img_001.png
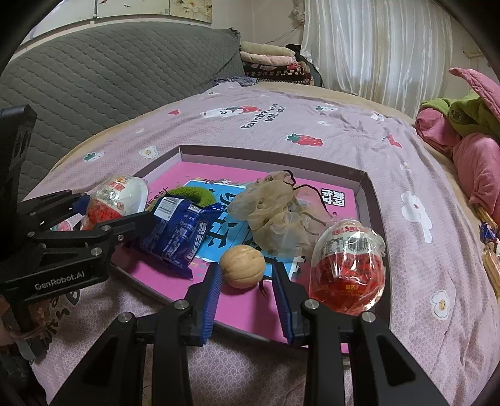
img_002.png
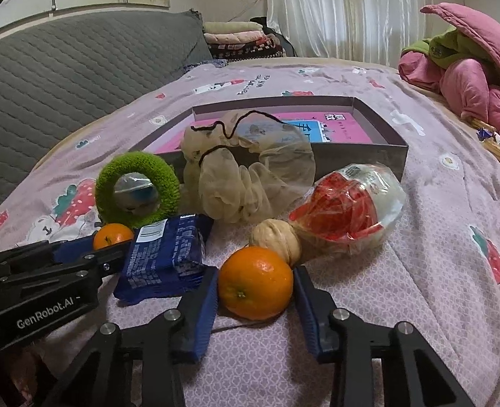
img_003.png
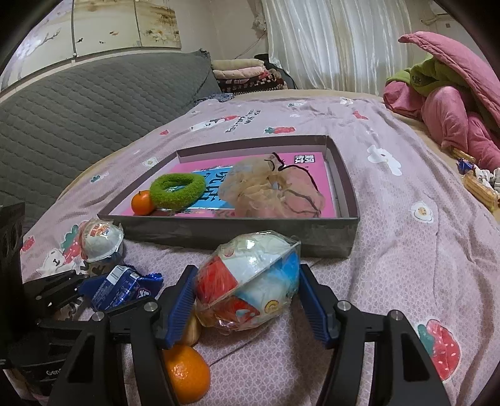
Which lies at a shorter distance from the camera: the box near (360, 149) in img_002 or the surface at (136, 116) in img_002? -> The box near (360, 149) in img_002
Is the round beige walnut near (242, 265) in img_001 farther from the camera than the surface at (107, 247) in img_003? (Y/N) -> N
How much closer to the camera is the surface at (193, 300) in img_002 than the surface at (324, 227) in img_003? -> 0.04 meters
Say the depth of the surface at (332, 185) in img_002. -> 0.12 meters
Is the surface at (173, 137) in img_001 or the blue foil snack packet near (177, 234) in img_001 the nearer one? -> The blue foil snack packet near (177, 234) in img_001
